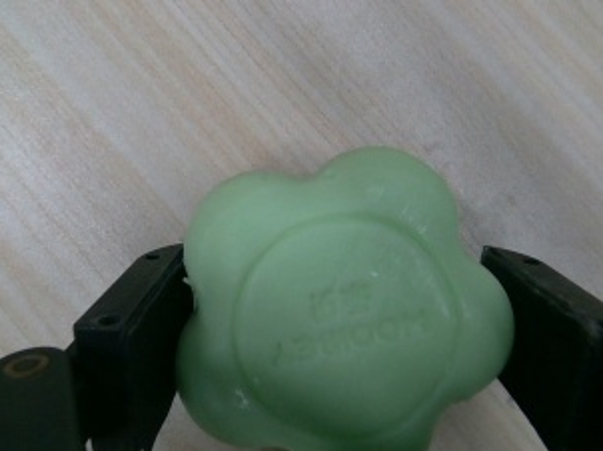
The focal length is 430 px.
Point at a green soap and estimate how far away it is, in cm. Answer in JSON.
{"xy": [348, 332], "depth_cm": 6.6}
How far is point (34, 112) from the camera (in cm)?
10.4
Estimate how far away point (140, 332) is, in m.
0.07
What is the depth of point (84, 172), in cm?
10.5
